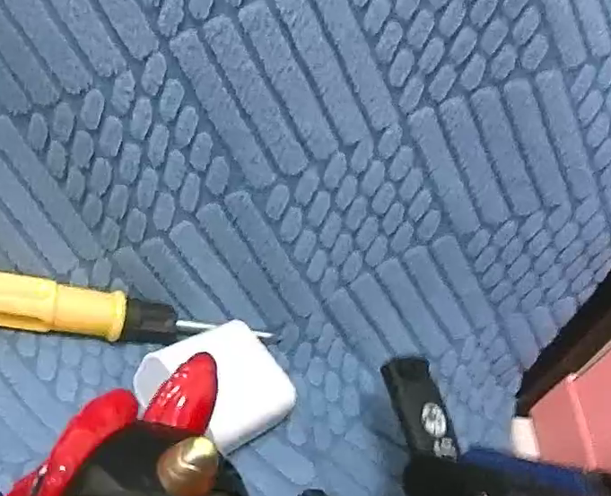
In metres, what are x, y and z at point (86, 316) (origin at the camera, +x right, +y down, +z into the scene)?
(-0.080, 0.024, 0.237)

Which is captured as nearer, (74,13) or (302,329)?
(74,13)

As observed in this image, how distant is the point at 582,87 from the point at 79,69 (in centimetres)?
18.3

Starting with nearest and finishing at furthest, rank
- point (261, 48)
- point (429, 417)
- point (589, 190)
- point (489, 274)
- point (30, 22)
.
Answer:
point (30, 22), point (261, 48), point (429, 417), point (589, 190), point (489, 274)

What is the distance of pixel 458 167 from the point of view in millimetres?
259

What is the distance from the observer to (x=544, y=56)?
234mm

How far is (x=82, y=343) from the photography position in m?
0.239

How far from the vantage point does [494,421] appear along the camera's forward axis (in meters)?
0.332

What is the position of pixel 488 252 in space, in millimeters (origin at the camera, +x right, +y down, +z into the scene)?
(80, 0, 284)

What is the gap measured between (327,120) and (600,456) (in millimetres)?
217

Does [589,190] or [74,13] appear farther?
[589,190]

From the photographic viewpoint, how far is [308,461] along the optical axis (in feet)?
0.854

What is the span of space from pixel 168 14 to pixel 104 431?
138 mm

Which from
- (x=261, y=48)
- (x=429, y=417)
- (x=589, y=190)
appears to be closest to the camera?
(x=261, y=48)

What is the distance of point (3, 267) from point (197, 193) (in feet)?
0.266

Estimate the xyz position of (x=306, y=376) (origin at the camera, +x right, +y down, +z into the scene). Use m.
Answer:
(0.001, 0.054, 0.285)

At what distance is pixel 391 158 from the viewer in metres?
0.254

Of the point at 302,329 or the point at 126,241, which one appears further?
the point at 302,329

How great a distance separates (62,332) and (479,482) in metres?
0.158

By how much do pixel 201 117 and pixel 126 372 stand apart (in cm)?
9.8

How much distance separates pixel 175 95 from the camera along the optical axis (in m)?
0.221

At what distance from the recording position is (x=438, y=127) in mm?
248

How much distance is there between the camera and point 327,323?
0.953 ft
